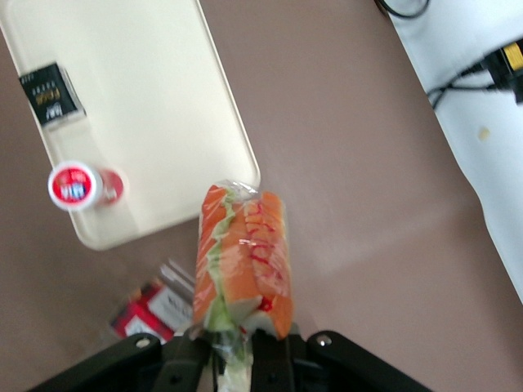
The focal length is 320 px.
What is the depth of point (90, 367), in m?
0.091
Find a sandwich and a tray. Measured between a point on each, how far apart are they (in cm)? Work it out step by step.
Sandwich: pixel (242, 257), depth ≈ 13.1 cm
Tray: pixel (140, 114), depth ≈ 43.9 cm
Offset in the image plane ≈ 21.7 cm
Depth offset = 43.9 − 13.1 = 30.8 cm
Total distance = √(offset in the image plane² + depth offset²) = √(21.7² + 30.8²) = 37.7 cm
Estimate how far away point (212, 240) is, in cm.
15.4
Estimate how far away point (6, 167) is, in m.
0.432
